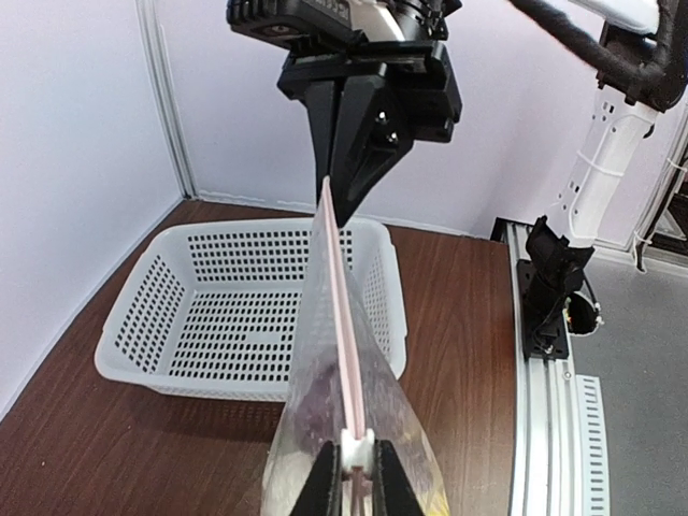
Prompt: Can you tell how far the spot at 83,102 is from the camera?
Response: about 46.5 cm

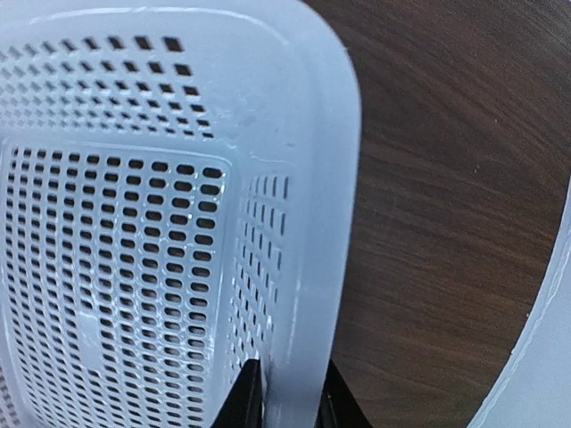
Prompt: Can you tell how far the spot at 451,82 is from the camera?
Response: about 17.4 cm

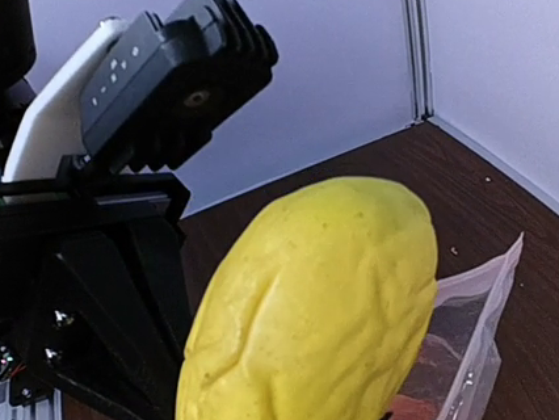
Prompt: Can you tell how far the spot at 291,318 is from the camera?
Response: about 6.9 cm

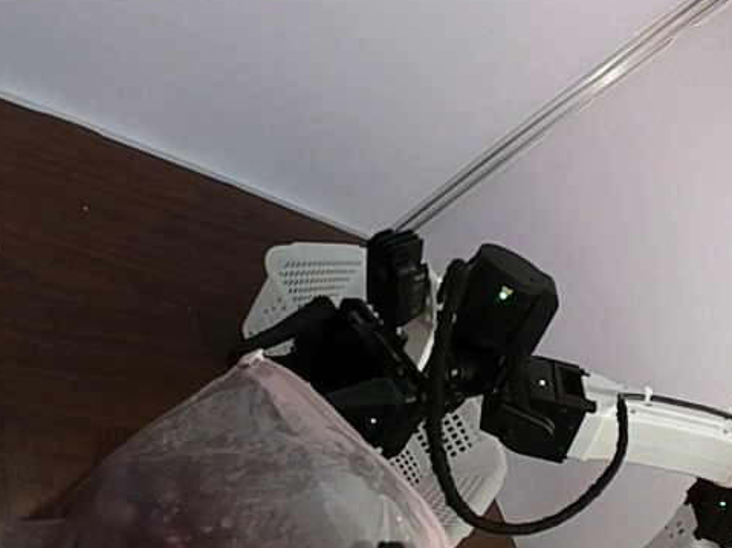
Prompt: Can you tell how far the spot at 234,223 is from the camera?
Response: about 68.0 cm

